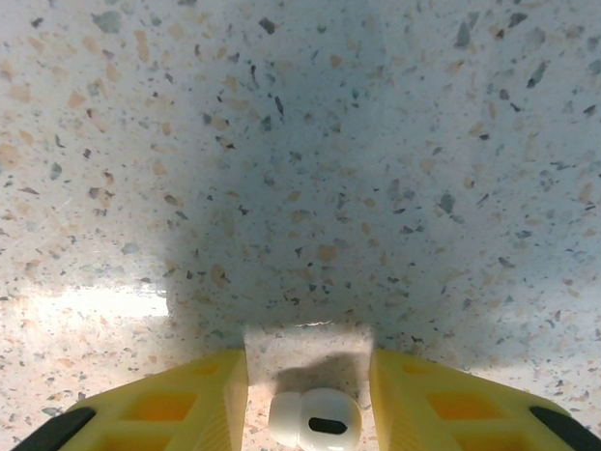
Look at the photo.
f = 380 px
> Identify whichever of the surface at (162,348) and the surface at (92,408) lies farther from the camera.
The surface at (162,348) is deeper.
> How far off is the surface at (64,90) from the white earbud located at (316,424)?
About 8.5cm apart.
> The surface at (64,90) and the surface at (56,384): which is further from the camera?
the surface at (56,384)
